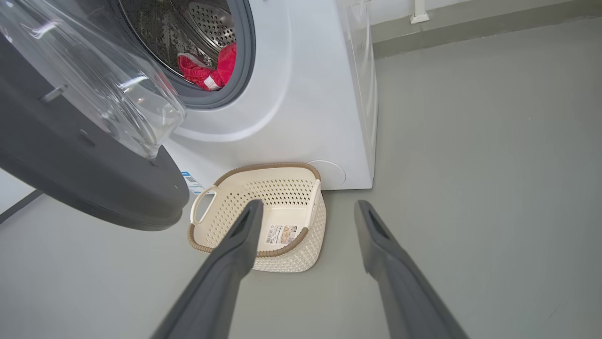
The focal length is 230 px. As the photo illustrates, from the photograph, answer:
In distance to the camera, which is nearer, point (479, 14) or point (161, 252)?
point (161, 252)

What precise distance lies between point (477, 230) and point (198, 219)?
713 mm

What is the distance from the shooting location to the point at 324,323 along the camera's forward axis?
436 mm

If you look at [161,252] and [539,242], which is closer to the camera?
[539,242]

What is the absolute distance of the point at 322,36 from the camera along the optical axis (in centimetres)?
32.7

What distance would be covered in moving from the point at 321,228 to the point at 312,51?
1.108 feet

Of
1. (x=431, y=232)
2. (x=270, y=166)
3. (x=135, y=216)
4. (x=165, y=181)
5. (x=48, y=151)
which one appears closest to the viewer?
(x=48, y=151)

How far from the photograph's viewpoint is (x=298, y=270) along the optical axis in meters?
0.495

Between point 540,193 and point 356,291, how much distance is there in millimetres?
425

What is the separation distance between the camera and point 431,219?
49.5 cm

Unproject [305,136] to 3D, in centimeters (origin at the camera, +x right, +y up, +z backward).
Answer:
(1.4, 10.7, -48.0)

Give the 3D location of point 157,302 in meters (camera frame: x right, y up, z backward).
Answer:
(-0.368, -0.298, -0.592)

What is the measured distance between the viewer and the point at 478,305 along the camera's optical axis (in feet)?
1.225

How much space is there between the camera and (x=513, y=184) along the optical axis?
0.479 meters

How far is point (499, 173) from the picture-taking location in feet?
1.663

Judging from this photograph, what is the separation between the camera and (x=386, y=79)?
3.002 ft

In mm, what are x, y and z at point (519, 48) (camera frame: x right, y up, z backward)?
(775, 491, -763)

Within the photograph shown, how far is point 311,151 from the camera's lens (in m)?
0.509

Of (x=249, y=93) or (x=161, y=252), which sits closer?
(x=249, y=93)

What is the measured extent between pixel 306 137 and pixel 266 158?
0.430ft

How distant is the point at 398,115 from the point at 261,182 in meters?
0.498

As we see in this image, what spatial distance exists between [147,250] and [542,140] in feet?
3.701

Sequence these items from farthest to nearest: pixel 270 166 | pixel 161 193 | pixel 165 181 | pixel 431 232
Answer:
pixel 270 166
pixel 431 232
pixel 165 181
pixel 161 193
